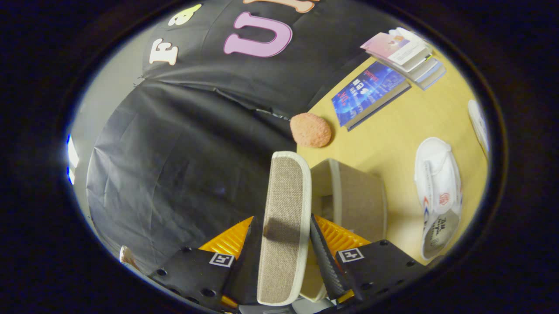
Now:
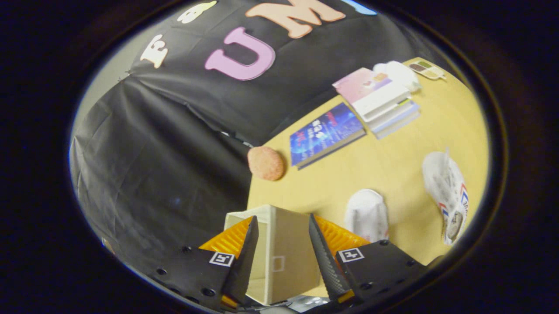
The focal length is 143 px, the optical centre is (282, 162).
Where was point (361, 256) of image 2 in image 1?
on the gripper
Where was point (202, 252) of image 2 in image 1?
on the gripper
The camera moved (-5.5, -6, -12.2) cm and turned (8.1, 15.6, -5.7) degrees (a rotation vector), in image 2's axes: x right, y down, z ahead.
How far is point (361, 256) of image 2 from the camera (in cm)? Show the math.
Same point in image 1: it moves with the camera, so can't triangulate
Estimated depth ≈ 5.6 cm
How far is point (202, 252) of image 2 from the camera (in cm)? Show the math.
Same point in image 1: it moves with the camera, so can't triangulate
Estimated depth ≈ 6.2 cm
